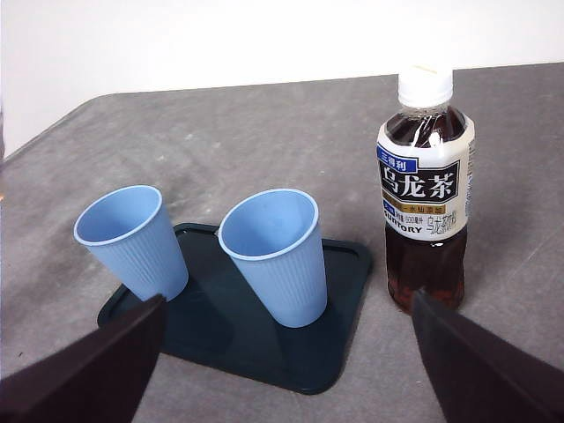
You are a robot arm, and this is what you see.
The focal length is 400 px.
the tray at column 344, row 264 lateral side vs the fingertips ... Right.
end effector approach offset of the tray at column 344, row 264 ... 9.8 inches.
